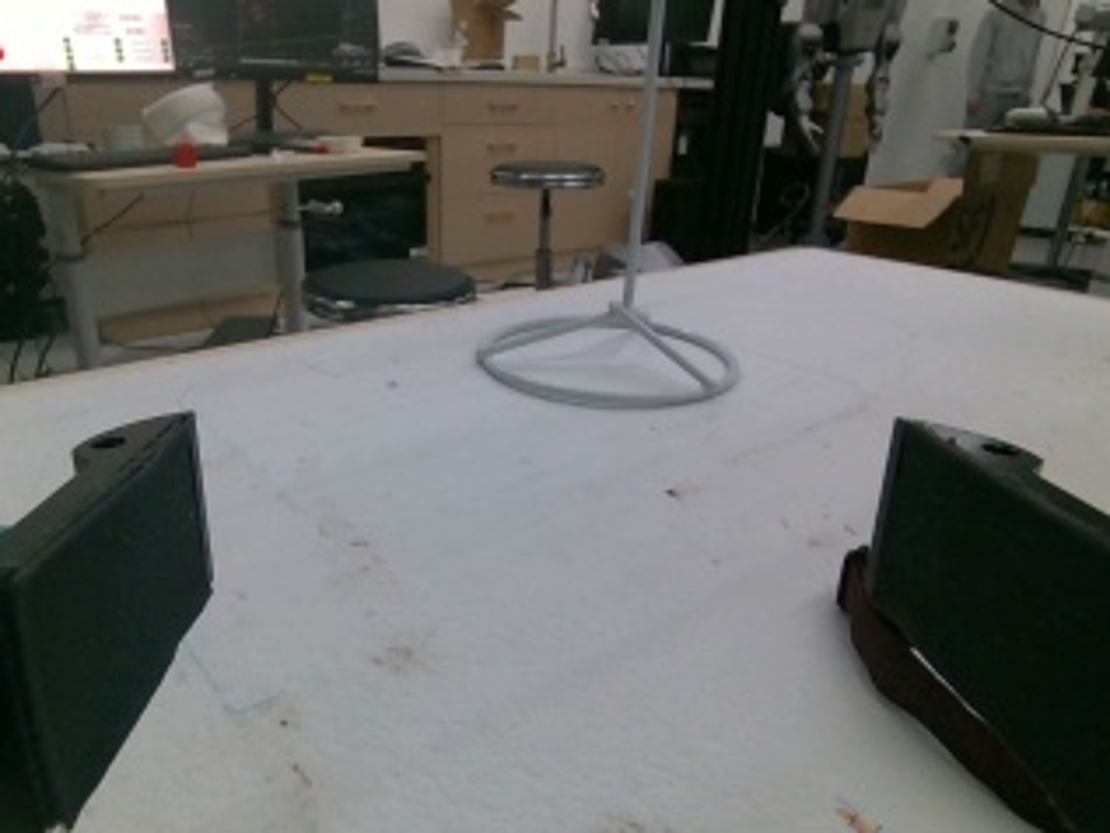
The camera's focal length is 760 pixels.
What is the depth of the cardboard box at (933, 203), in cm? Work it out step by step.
True size ≈ 52.7 cm
Endpoints: (848, 192), (1021, 215)
Size in the image = √((1021 - 848)² + (215 - 192)²) = 175 px
Distance = focal length · true size / size in the image = 760 · 52.7 / 175 = 228.9 cm
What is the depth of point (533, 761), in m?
0.17
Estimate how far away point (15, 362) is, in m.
2.24
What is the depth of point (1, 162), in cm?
143.7
